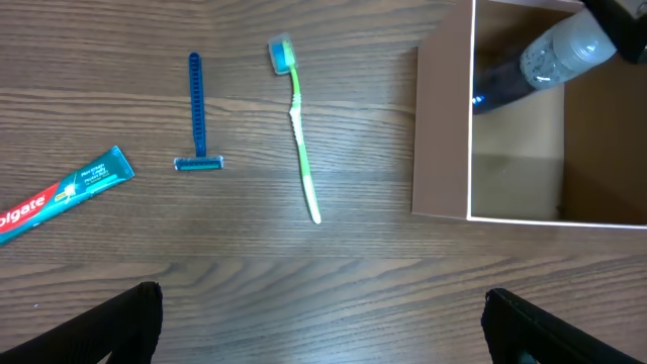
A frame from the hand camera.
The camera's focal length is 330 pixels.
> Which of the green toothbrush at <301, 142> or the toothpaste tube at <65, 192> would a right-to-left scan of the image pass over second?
the toothpaste tube
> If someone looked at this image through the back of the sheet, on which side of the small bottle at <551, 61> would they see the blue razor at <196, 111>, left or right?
right
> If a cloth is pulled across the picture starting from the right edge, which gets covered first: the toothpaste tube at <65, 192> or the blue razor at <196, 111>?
the blue razor
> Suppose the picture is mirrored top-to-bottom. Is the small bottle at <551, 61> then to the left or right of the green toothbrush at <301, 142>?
right
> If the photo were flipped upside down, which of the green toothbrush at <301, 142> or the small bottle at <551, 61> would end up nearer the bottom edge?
the small bottle
